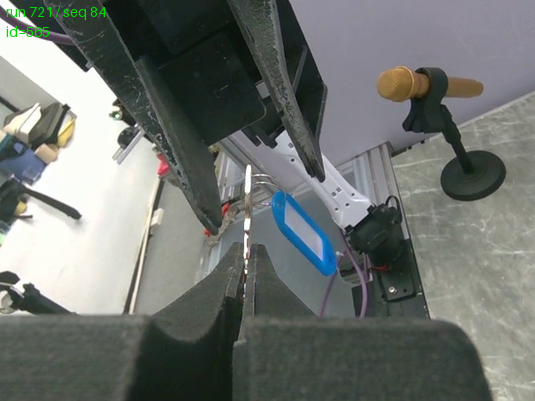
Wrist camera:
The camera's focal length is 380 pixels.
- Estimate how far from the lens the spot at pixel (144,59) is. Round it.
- 17 cm
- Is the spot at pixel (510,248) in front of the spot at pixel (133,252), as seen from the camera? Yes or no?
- yes
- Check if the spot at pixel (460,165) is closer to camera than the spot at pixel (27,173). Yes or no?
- yes
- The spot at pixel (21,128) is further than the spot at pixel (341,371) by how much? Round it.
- 265 cm
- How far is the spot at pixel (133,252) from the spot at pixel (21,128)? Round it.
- 119 cm
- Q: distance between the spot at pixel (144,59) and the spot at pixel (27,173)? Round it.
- 287 cm
